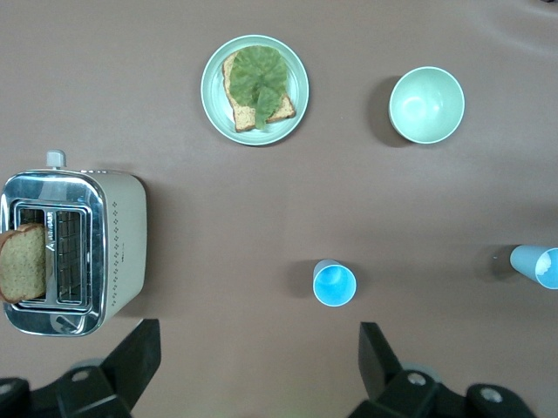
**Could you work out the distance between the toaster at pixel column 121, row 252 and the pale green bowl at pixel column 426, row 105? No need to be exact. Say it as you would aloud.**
Sixty-one centimetres

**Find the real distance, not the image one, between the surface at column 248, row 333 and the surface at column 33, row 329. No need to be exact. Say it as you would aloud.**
Thirty-seven centimetres

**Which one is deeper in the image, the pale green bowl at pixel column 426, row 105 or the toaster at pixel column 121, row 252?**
The pale green bowl

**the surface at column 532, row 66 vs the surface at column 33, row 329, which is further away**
The surface at column 532, row 66

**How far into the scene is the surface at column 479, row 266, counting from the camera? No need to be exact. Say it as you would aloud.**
Sixty-nine centimetres

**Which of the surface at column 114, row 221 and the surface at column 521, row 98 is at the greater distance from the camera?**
The surface at column 521, row 98

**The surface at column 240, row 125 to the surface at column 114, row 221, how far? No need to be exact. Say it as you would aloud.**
Twenty-eight centimetres

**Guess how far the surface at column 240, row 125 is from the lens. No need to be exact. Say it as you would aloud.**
Sixty-three centimetres

